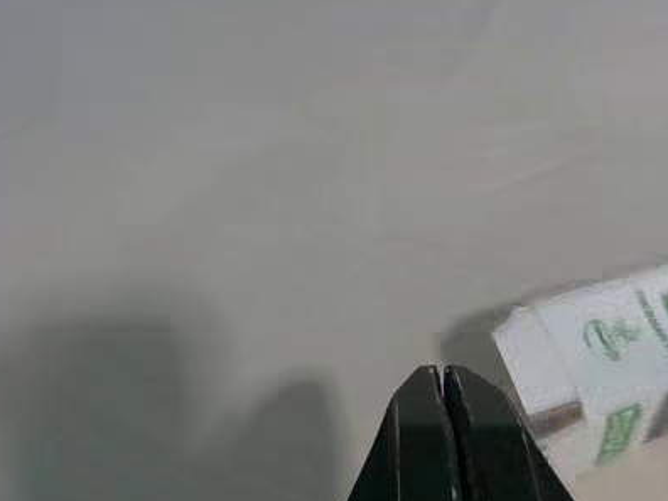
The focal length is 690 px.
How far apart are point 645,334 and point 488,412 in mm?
91

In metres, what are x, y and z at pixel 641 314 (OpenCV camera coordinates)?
(0.074, 0.015, 0.159)

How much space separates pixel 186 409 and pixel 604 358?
0.351ft

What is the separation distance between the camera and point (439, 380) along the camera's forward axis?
100 millimetres

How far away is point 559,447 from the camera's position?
0.494 ft

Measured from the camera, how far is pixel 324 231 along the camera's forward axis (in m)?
0.21

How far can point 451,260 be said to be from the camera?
20.4 cm

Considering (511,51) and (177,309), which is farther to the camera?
(511,51)

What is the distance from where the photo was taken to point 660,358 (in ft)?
0.50

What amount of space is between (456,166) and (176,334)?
103mm

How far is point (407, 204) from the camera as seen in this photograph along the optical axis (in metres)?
0.22

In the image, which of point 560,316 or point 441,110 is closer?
point 560,316

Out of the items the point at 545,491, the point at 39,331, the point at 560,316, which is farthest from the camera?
the point at 39,331

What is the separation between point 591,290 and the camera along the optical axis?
0.16m

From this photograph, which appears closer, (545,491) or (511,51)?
(545,491)

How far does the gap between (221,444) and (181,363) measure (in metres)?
0.03

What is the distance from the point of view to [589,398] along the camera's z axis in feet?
0.48

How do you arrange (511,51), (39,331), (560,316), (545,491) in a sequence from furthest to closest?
1. (511,51)
2. (39,331)
3. (560,316)
4. (545,491)

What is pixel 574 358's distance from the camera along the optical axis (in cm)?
15.2

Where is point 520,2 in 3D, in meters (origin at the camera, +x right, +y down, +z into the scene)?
(0.074, -0.098, 0.276)

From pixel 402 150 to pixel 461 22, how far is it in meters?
0.07

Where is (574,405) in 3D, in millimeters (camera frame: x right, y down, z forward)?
(53, 34, 146)
